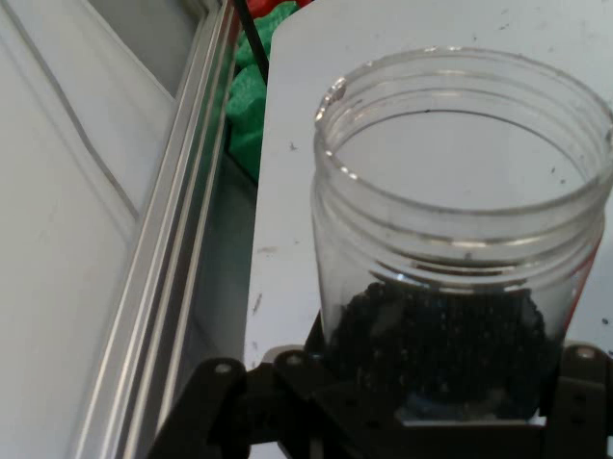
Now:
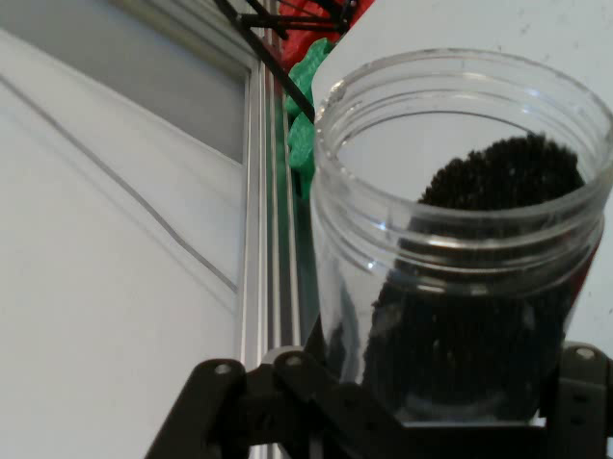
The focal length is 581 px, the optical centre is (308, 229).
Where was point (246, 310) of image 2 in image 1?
[142, 238]
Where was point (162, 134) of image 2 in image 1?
[99, 36]
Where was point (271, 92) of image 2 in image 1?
[224, 38]
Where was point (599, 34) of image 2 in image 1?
[575, 44]
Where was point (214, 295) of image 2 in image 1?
[110, 216]
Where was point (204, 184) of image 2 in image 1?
[130, 102]
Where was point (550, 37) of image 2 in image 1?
[527, 38]
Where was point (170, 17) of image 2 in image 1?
out of view
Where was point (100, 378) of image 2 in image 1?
out of view
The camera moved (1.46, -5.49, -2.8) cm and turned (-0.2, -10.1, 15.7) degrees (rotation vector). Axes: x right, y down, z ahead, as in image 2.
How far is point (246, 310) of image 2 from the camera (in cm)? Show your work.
In image 1: (142, 238)
Lens distortion: small
Corrected for the turn = (142, 238) rotated by (0.2, 10.1, -15.7) degrees = (255, 265)
Parallax in y = 265 - 310 = -45 px
Pixels from centre = 265 - 229 = 36 px
Depth = (focal length × move down - pixels from centre × move ahead) / parallax = (581 × (-5.49) - 36 × (-2.8)) / (-45) = (-3189.69 - (-100.8)) / (-45) = -3088.89 / (-45) = 68.6 cm
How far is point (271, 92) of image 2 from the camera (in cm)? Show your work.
In image 1: (224, 38)
Lens distortion: small
Corrected for the turn = (224, 38) rotated by (0.2, 10.1, -15.7) degrees = (278, 55)
Parallax in y = 55 - 92 = -37 px
Pixels from centre = 55 - 229 = -174 px
Depth = (focal length × move down - pixels from centre × move ahead) / parallax = (581 × (-5.49) - (-174) × (-2.8)) / (-37) = (-3189.69 - 487.2) / (-37) = -3676.89 / (-37) = 99.4 cm
